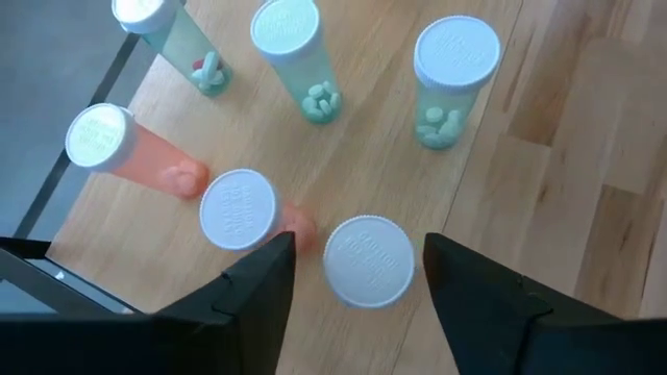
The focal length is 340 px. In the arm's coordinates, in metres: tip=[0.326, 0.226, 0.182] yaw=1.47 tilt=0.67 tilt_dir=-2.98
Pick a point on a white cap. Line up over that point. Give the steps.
White cap: at (369, 253)
Going straight down, the gripper lands at: (367, 248)
Offset right in the picture: about 0.002 m
Offset up in the picture: about -0.003 m
Picture right, in the arm's axes = (cos(yaw), sin(yaw)) = (cos(1.47), sin(1.47)) = (0.101, 0.995)
Picture up, in the arm's axes = (-sin(yaw), cos(yaw)) = (-0.995, 0.101)
Move = offset right * picture right + offset up * picture up = 0.002 * (0.101, 0.995) + (-0.003) * (-0.995, 0.101) = (0.003, 0.002) m
Goal = tip + move = (0.326, 0.226) + (0.003, 0.002) = (0.329, 0.228) m
Length of the move = sqrt(0.003^2 + 0.002^2) = 0.004 m
Lined up before the move (within 0.02 m)? 0.004 < 0.02, so yes
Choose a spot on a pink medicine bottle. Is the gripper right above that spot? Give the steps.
Pink medicine bottle: at (112, 146)
Going straight down, the gripper lands at: (367, 248)
Offset right in the picture: about -0.092 m
Offset up in the picture: about 0.039 m
Picture right, in the arm's axes = (cos(yaw), sin(yaw)) = (cos(1.47), sin(1.47)) = (0.101, 0.995)
Picture up, in the arm's axes = (-sin(yaw), cos(yaw)) = (-0.995, 0.101)
Move = offset right * picture right + offset up * picture up = -0.092 * (0.101, 0.995) + 0.039 * (-0.995, 0.101) = (-0.048, -0.088) m
Goal = tip + move = (0.326, 0.226) + (-0.048, -0.088) = (0.278, 0.138) m
Length of the move = sqrt((-0.048)^2 + (-0.088)^2) = 0.100 m
Lined up (within 0.02 m)? 0.100 >= 0.02, so no
